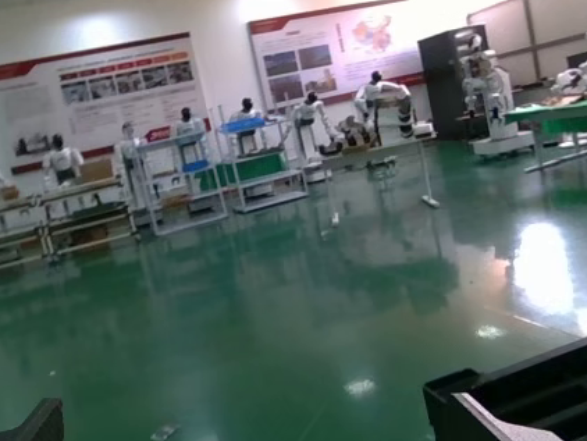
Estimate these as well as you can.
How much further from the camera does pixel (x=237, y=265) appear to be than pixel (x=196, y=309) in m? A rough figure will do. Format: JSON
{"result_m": 0.9}
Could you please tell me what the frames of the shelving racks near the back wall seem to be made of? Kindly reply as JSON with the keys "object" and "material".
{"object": "shelving rack frames", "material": "metal"}
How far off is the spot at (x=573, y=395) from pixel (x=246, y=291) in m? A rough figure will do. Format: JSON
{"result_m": 3.4}
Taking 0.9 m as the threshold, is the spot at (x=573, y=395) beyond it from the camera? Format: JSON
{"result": false}
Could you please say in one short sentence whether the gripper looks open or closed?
The gripper looks open, with dark parts showing far apart at the two bottom corners of the photo.
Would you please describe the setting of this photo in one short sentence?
It is a large indoor robotics workspace with several humanoid robots lined up near the wall.
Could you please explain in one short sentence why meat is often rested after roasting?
Resting lets the juices settle back through the meat, so less is lost when it is carved.
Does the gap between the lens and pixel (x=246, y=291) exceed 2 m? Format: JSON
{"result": true}
